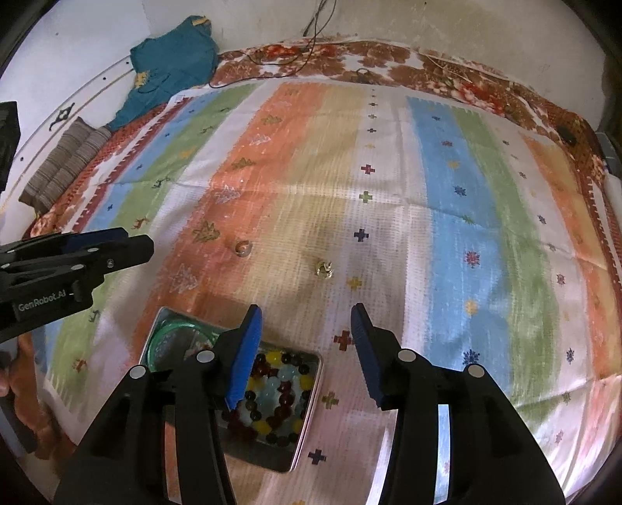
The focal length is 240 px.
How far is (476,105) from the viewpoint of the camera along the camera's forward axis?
45.1cm

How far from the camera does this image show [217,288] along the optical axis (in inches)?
9.73

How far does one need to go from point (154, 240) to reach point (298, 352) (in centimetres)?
24.7

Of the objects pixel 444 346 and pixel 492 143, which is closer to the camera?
pixel 444 346

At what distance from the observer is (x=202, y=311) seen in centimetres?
23.4

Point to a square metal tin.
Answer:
(307,420)

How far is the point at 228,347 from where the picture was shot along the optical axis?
0.085 meters

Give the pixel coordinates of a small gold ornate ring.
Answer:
(324, 269)

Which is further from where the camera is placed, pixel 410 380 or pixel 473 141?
pixel 473 141

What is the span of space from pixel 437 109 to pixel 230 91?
0.535 m

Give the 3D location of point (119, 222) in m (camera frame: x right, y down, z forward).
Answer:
(-0.327, -0.054, 0.311)

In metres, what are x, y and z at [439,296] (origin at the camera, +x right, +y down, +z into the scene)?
(0.134, 0.044, 0.219)

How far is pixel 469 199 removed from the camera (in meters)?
0.281

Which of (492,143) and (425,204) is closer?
(425,204)

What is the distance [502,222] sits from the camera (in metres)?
0.259

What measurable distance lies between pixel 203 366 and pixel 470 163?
1.466 ft

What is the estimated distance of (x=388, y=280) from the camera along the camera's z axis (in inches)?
9.15

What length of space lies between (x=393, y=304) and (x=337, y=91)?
1.618ft

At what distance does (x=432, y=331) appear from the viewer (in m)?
0.204
